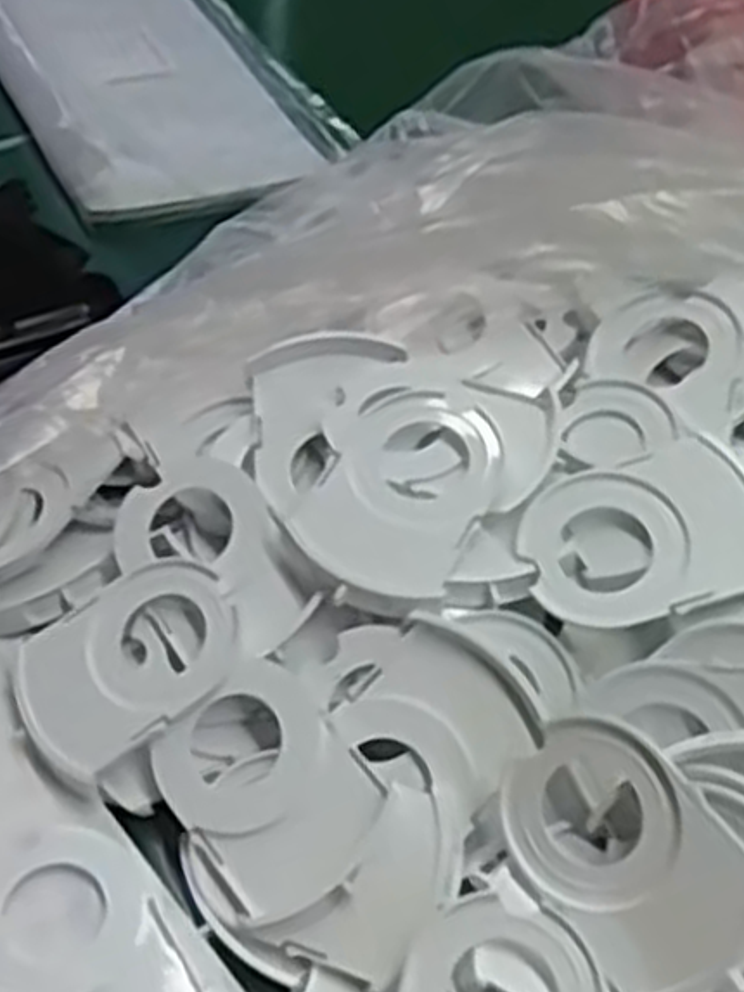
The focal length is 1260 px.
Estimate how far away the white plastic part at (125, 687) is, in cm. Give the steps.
Endpoints: (29, 736), (221, 587)
True size ≈ 8.0 cm
Size in the image = √((221 − 29)² + (736 − 587)²) = 243 px
Distance = focal length × true size ÷ size in the image = 1260 × 8.0 ÷ 243 = 41.5 cm
